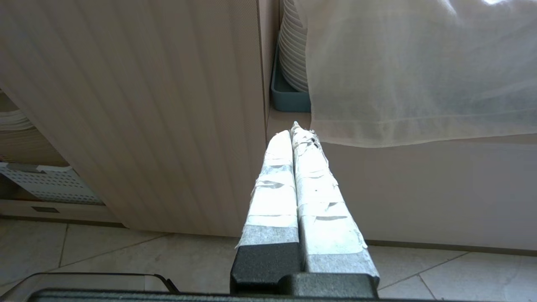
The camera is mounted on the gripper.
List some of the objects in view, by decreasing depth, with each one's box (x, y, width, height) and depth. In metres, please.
1. white plastic basket: [0, 162, 103, 43]; 0.679 m
2. white ribbed bowl: [0, 91, 34, 40]; 0.552 m
3. teal plastic tray: [271, 44, 40, 68]; 0.477 m
4. white ribbed bowl: [279, 0, 29, 92]; 0.445 m
5. beige wooden cabinet: [0, 0, 279, 236]; 0.412 m
6. white sheer curtain: [295, 0, 242, 147]; 0.397 m

